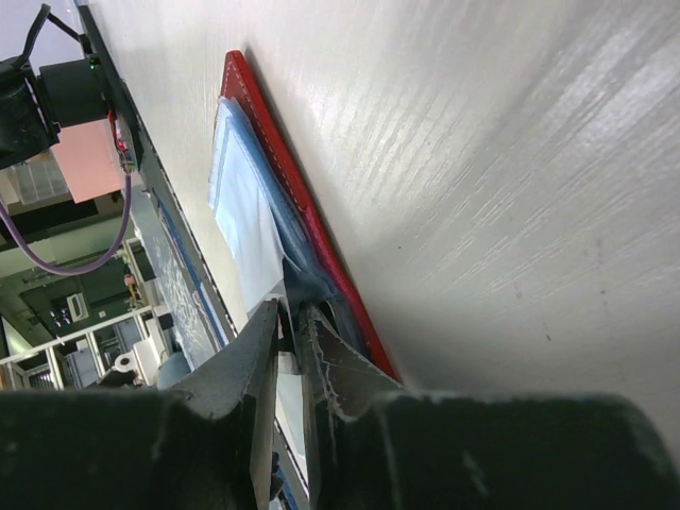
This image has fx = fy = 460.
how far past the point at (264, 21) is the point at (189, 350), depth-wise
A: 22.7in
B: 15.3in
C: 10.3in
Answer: A
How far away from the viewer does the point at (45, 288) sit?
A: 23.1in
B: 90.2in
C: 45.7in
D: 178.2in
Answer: D
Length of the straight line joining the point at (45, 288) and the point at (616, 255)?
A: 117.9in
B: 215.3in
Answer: B
